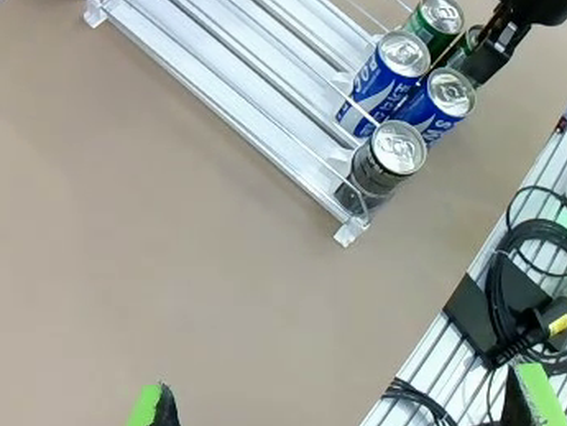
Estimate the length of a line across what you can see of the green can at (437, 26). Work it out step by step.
True size ~ 4.9 cm
Edges: (416, 8), (454, 40)
Size in pixels = sqrt((454 - 416)**2 + (40 - 8)**2) = 50 px
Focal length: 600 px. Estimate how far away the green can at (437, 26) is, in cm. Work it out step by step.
Depth = focal length * true size / size in pixels = 600 * 4.9 / 50 = 58.8 cm
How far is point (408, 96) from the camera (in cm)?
55.6
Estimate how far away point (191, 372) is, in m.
0.529
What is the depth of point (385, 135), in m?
0.519
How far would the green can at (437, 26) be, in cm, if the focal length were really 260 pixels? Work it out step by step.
Depth = focal length * true size / size in pixels = 260 * 4.9 / 50 = 25.5 cm
